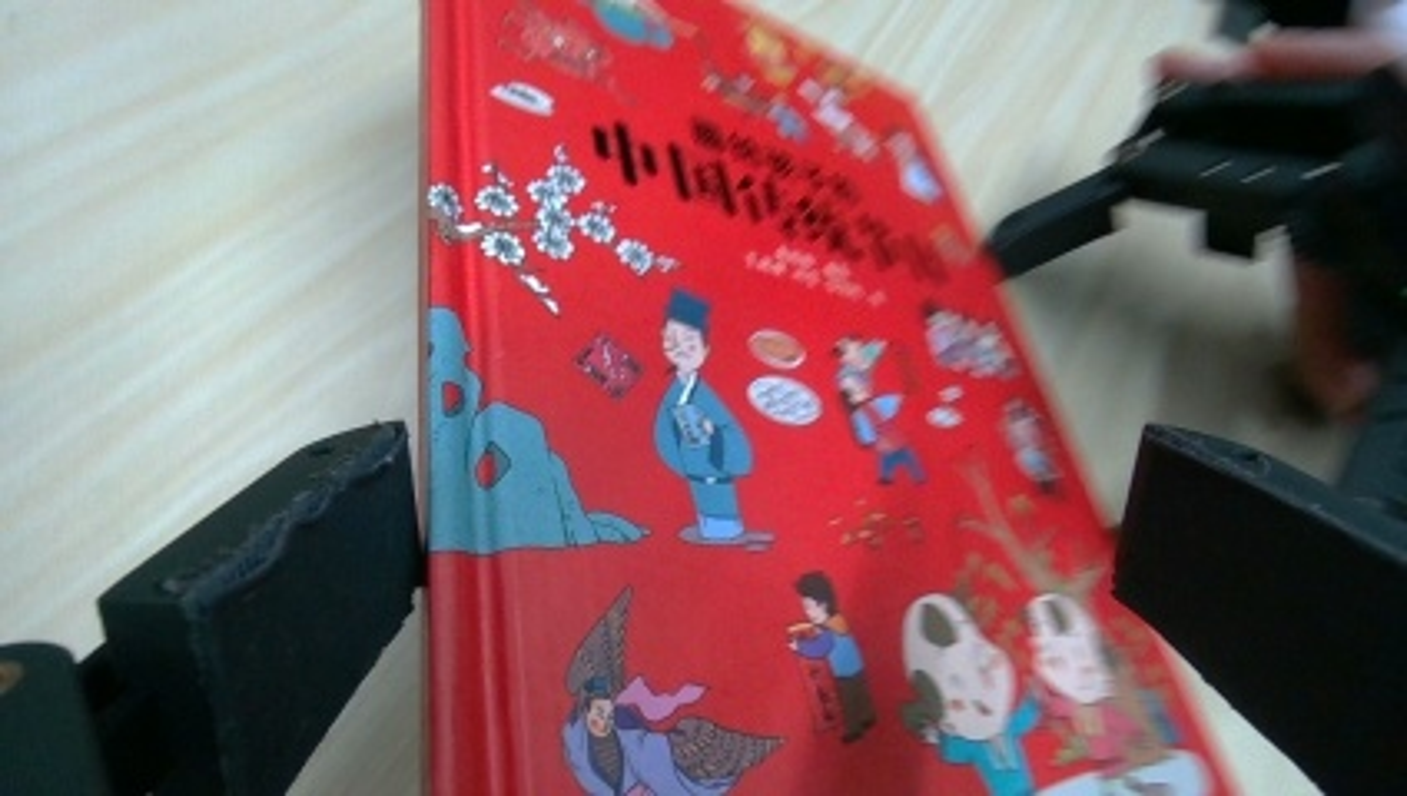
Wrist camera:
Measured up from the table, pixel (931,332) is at 2.7 cm.
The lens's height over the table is 16.4 cm.
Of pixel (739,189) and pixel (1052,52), pixel (739,189) is higher.
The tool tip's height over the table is 6.8 cm.
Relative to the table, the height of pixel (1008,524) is 2.7 cm.
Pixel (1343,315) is 5.1 cm above the table.
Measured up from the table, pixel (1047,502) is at 2.1 cm.
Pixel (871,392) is 3.6 cm above the table.
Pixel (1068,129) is 0.0 cm above the table.
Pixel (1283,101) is 7.4 cm above the table.
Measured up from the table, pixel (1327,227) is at 6.4 cm.
